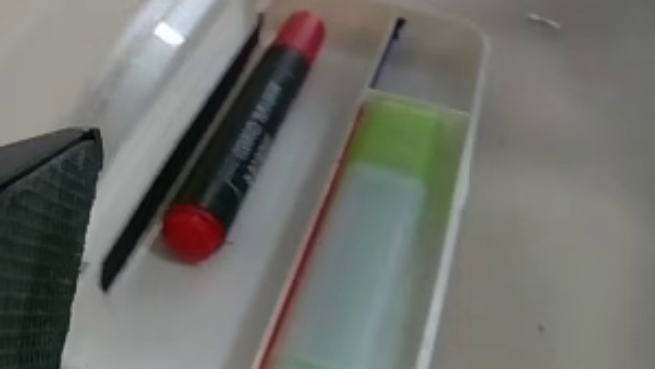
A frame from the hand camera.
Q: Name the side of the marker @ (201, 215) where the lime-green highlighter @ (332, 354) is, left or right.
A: Right.
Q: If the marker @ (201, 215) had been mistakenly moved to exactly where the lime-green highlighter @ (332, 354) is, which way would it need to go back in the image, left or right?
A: Left.
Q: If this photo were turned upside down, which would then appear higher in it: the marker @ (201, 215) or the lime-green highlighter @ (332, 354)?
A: The lime-green highlighter.
